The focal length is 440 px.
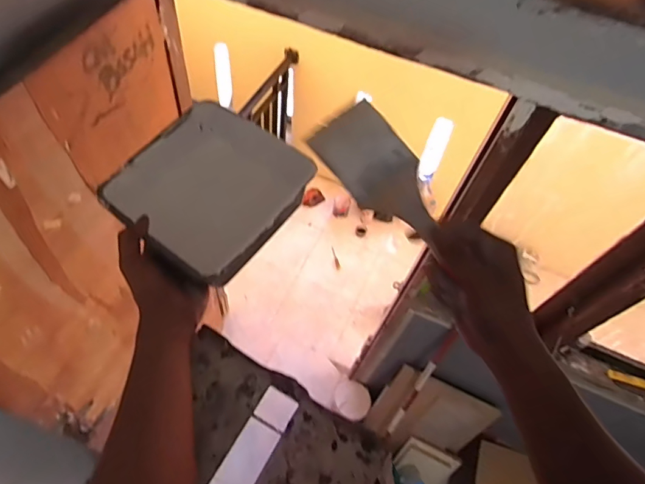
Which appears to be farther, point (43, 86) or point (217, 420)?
point (43, 86)

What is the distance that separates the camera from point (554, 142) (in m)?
0.969

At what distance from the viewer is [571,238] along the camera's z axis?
3.614ft

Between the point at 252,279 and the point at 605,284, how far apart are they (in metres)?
1.869

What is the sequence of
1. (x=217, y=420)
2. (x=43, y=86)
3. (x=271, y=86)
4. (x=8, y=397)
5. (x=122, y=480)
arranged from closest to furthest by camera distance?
(x=122, y=480) < (x=217, y=420) < (x=43, y=86) < (x=8, y=397) < (x=271, y=86)

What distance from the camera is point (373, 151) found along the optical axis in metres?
0.417

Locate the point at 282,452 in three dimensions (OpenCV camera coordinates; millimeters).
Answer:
(-43, 219, 459)

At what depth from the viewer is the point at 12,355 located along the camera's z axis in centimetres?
92.0

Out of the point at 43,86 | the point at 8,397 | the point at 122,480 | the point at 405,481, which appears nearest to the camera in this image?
the point at 122,480

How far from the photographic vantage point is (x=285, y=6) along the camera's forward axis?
818mm

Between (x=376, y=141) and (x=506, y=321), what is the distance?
197mm

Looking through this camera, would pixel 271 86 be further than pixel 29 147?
Yes

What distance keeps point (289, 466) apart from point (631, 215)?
3.058ft

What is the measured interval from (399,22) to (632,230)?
0.681 metres

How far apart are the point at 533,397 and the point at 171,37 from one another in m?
1.079

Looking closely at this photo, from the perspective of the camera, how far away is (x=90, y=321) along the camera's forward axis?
1159 mm

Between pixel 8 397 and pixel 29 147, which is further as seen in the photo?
pixel 8 397

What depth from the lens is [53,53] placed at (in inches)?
29.73

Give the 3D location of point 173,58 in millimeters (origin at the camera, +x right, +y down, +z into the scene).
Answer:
(-385, -471, 1105)

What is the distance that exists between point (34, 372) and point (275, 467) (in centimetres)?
86.7

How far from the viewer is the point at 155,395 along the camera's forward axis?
437mm

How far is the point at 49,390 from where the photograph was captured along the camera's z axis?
3.628ft

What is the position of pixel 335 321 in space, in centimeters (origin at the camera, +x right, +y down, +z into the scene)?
(7.5, 49.2, 273.2)
